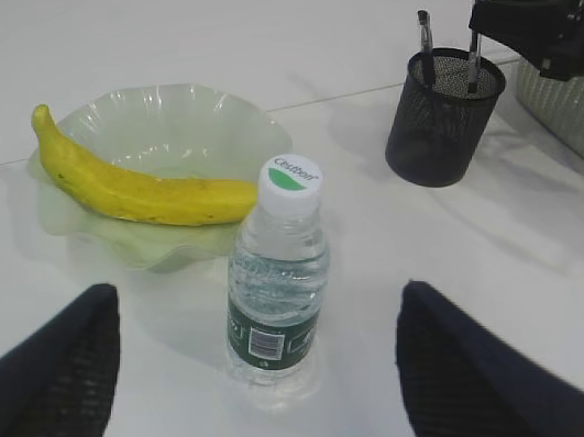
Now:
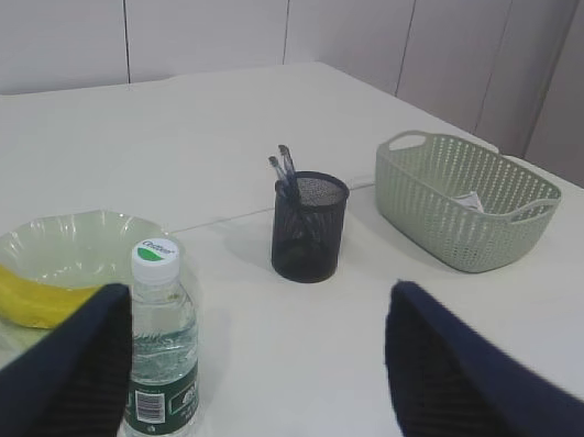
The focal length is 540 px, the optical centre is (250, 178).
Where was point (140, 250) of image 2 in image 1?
[271, 172]
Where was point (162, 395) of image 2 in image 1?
[282, 336]
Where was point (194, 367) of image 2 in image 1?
[318, 309]
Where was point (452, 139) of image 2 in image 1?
out of view
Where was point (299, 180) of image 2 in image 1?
[439, 59]
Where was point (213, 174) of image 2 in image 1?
[313, 38]
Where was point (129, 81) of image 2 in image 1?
out of view
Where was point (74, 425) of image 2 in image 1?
on the gripper
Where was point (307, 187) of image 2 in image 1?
[447, 69]
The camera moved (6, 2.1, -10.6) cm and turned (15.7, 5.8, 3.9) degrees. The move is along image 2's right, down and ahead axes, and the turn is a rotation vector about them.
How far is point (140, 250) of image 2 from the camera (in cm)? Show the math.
Same point in image 1: (271, 172)
Lens distortion: small
Without the rotation = (271, 172) rotated by (-15.7, -5.8, -3.9) degrees = (220, 324)
Disparity in x = 220 − 140 = 80 px
Pixels from centre = 220 − 250 = -30 px
Depth = (focal length × move right − pixels from centre × move ahead) / disparity = (540 × 6 − (-30) × (-10.6)) / 80 = (3240 − 318) / 80 = 2922 / 80 = 36.5 cm
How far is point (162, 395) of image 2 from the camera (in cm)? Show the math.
Same point in image 1: (282, 336)
Lens distortion: small
Without the rotation = (282, 336) rotated by (-15.7, -5.8, -3.9) degrees = (245, 514)
Disparity in y = 514 − 395 = 119 px
Pixels from centre = 514 − 178 = 336 px
Depth = (focal length × move down − pixels from centre × move ahead) / disparity = (540 × 2.1 − 336 × (-10.6)) / 119 = (1134 − (-3561.6)) / 119 = 4695.6 / 119 = 39.5 cm
